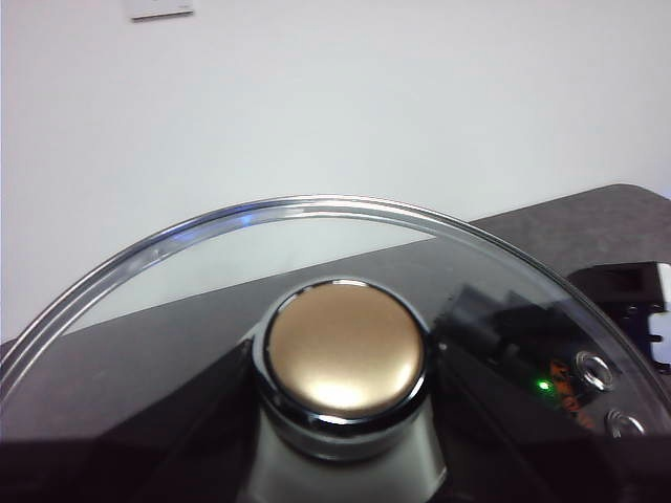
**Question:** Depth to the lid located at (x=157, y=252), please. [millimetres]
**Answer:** 199mm

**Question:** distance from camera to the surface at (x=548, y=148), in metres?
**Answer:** 1.023m

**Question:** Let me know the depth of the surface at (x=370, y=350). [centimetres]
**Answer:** 10.5cm

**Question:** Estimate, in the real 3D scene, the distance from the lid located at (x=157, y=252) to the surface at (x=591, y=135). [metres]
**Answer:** 1.080m

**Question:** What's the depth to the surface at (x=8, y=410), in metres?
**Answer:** 0.156m

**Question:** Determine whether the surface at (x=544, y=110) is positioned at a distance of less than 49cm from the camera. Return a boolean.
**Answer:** false

